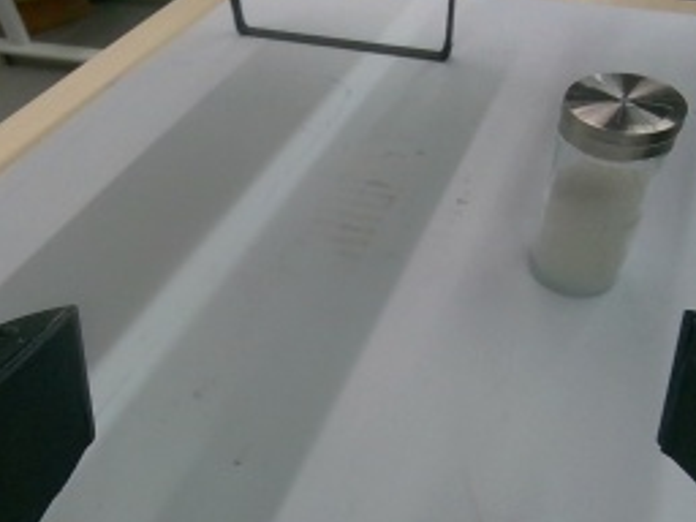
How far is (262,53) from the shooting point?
447 mm

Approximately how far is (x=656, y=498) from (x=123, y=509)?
188mm

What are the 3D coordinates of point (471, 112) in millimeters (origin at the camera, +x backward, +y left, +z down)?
(-375, -76, -92)

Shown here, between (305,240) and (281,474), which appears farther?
(305,240)

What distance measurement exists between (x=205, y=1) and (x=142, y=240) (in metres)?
0.307

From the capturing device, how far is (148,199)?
1.088 ft

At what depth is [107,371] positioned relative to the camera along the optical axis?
9.83 inches

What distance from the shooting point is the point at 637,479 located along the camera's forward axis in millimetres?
209

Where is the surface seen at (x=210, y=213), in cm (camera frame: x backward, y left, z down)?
(-32.1, 7.6, -2.6)

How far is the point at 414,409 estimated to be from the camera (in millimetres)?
232

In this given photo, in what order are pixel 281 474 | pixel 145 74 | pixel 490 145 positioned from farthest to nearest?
pixel 145 74, pixel 490 145, pixel 281 474

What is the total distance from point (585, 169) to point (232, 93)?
0.259 meters

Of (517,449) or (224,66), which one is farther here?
(224,66)

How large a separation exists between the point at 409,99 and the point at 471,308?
0.178 meters

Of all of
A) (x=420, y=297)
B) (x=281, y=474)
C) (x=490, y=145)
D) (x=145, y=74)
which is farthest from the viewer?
(x=145, y=74)

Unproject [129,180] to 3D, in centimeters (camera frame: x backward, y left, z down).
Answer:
(-34.5, 13.0, -4.7)

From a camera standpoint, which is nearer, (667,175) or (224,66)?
(667,175)

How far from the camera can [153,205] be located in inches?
12.95

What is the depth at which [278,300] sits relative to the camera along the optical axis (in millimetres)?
275

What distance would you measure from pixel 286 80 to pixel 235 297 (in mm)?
201

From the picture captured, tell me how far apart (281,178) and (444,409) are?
0.169 metres

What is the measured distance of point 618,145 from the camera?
22.1cm

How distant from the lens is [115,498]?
21.0cm
